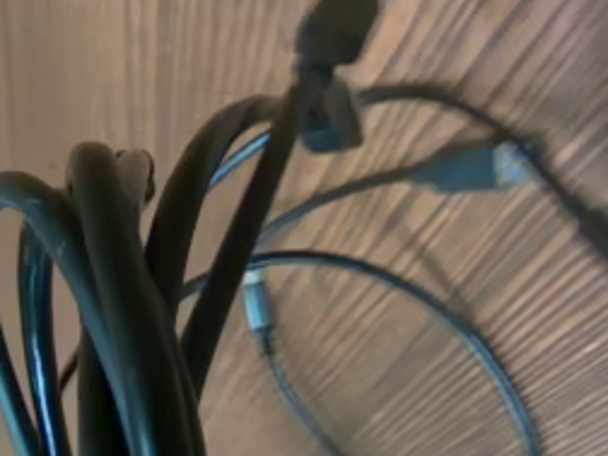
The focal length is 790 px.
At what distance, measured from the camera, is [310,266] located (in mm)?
347

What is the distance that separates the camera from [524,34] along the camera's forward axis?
0.23 m

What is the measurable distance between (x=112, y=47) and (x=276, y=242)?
120mm

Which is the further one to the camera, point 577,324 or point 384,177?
point 384,177

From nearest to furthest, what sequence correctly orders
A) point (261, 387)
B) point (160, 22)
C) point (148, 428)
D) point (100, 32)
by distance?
point (148, 428)
point (160, 22)
point (100, 32)
point (261, 387)

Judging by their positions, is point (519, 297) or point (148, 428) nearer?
point (148, 428)

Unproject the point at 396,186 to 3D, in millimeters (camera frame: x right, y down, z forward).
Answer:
(32, -14, 288)

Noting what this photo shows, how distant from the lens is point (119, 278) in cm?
7.7

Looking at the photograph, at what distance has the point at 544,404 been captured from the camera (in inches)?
11.50

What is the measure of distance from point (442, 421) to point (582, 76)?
16.7 cm

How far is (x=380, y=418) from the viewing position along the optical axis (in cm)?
36.9

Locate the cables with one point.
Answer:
(133, 343)

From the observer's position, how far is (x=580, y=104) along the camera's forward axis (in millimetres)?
227

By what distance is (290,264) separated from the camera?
354 mm

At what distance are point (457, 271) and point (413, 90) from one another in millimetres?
68

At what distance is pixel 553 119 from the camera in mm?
234

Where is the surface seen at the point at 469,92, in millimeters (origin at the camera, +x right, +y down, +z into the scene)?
(48, -40, 248)
